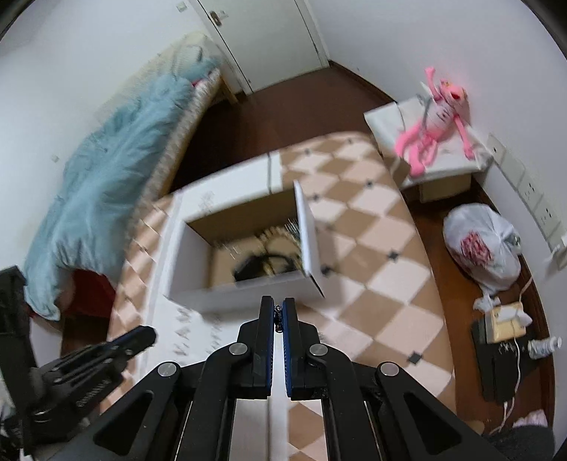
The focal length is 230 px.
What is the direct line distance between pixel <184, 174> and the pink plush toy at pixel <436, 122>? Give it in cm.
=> 155.0
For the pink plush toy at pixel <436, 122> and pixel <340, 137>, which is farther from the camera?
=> pink plush toy at pixel <436, 122>
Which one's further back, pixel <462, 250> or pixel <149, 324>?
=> pixel <462, 250>
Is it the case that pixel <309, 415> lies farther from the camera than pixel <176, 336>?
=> no
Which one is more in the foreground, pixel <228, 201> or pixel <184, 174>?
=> pixel <228, 201>
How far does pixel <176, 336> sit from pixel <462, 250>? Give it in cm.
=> 68.4
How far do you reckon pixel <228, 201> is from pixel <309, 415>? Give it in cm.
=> 36.2
